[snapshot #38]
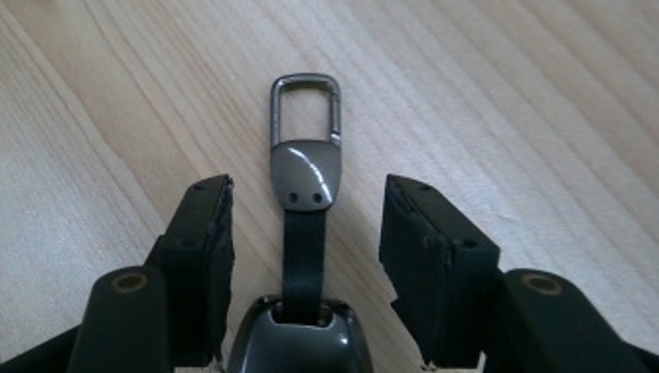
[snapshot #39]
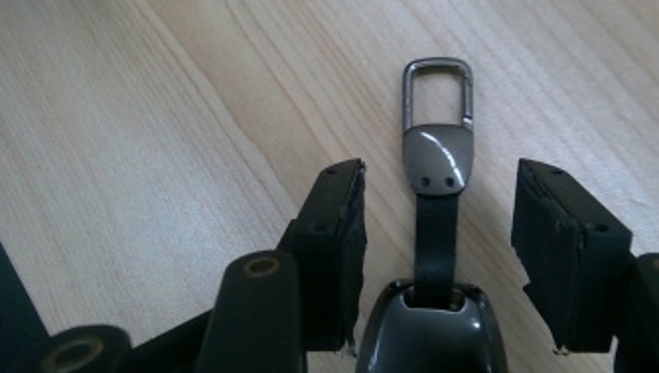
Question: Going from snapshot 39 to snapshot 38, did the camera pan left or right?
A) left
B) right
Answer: B

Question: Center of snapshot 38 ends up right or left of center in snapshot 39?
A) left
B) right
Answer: B

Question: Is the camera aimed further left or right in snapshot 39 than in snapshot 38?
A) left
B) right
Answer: A

